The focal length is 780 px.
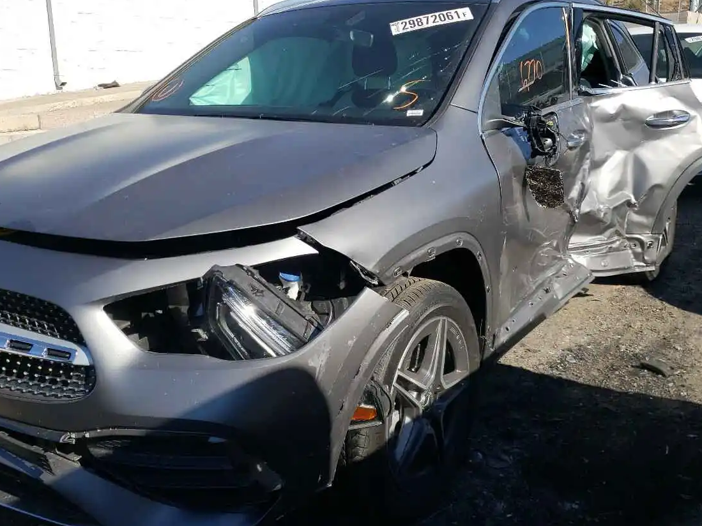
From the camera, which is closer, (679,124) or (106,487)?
(106,487)

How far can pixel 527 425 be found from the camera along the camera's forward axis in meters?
3.54

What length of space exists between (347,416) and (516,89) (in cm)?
187

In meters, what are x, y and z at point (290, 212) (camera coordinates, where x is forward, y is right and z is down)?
(2.24, -0.17, -0.14)

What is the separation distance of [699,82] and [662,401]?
502cm

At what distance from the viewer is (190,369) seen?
206 cm

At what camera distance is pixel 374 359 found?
2.33 m

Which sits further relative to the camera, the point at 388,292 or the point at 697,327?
the point at 697,327

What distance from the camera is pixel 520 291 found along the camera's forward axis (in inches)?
136

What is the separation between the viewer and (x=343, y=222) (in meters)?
2.32

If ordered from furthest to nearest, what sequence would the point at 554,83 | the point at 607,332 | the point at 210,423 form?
the point at 607,332, the point at 554,83, the point at 210,423

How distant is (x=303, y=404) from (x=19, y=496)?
0.90 m

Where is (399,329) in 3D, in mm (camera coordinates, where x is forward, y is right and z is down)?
(2423, 150, 205)

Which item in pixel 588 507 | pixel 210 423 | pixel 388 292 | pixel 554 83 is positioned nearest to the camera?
pixel 210 423

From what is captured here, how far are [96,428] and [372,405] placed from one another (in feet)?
2.67

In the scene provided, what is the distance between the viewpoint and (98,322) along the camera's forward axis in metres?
2.05

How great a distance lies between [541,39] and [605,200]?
1179 millimetres

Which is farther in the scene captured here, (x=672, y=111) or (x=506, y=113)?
(x=672, y=111)

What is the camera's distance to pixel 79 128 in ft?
11.1

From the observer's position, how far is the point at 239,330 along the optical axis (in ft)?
6.84

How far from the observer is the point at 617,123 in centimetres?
446

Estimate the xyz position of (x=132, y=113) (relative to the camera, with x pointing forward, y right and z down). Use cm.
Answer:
(373, -104, -71)

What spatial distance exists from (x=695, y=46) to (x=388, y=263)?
7601 millimetres
